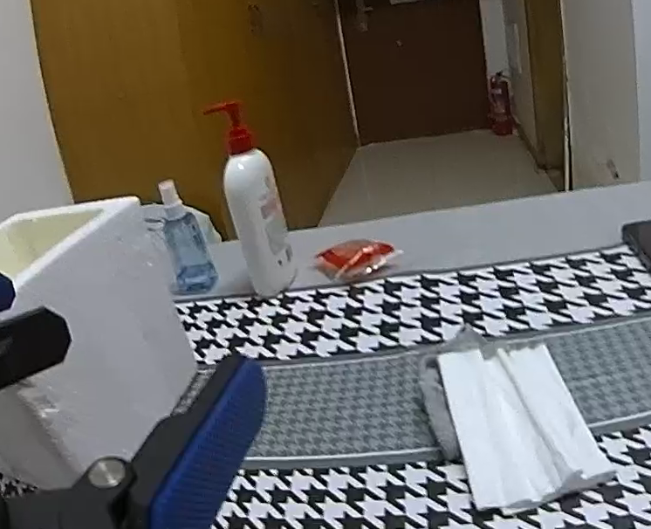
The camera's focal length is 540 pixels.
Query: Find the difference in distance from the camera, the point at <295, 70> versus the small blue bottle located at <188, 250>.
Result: That's about 2040 mm.
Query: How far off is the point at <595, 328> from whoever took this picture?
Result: 378 mm or so.
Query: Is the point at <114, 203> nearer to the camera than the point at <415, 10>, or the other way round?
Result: The point at <114, 203> is closest.
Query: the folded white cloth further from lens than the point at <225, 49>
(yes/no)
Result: no
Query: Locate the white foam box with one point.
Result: <70, 306>
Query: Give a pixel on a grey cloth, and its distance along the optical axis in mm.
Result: <441, 402>, 326 mm
